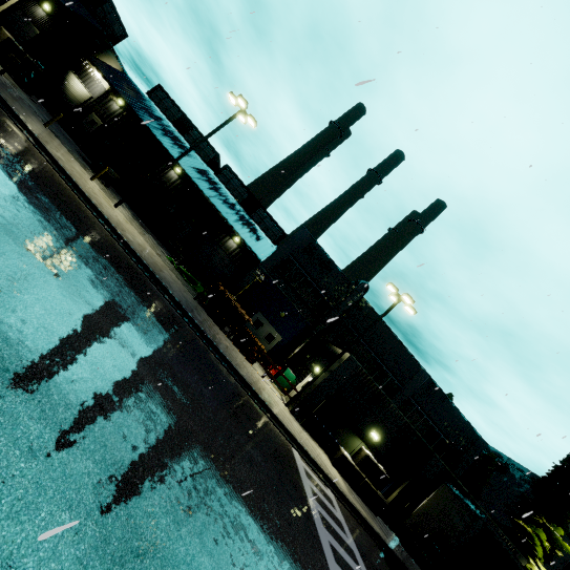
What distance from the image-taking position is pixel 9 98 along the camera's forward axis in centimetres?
1589

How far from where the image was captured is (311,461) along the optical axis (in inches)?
625

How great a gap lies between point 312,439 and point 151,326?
13755mm

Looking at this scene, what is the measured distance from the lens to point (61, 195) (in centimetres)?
1224

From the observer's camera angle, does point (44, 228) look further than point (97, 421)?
Yes

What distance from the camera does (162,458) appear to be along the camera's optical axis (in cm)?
578

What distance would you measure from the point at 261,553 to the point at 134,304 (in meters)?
7.26

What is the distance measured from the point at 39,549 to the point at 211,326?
15277mm

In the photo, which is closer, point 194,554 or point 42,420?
point 42,420

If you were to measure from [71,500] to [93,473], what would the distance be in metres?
0.53

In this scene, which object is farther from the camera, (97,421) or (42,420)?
(97,421)

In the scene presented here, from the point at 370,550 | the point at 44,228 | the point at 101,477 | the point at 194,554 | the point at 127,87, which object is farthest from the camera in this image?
the point at 127,87

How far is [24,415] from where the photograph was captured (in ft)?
13.0

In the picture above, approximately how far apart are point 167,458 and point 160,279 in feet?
34.5

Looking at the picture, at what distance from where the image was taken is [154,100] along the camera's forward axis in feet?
123

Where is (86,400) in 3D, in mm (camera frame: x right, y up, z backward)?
(-2976, -1713, -5116)

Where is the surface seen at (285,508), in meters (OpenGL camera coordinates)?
(-0.01, -5.77, -9.06)

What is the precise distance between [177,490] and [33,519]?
8.58ft

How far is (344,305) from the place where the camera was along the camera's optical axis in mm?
27842

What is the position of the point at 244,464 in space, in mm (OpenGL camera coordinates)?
(-1051, -4525, -8791)

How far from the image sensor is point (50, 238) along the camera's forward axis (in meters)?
8.40

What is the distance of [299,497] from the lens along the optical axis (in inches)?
429

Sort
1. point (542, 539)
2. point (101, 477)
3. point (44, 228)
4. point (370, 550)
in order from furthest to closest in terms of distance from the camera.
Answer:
point (542, 539) > point (370, 550) > point (44, 228) > point (101, 477)
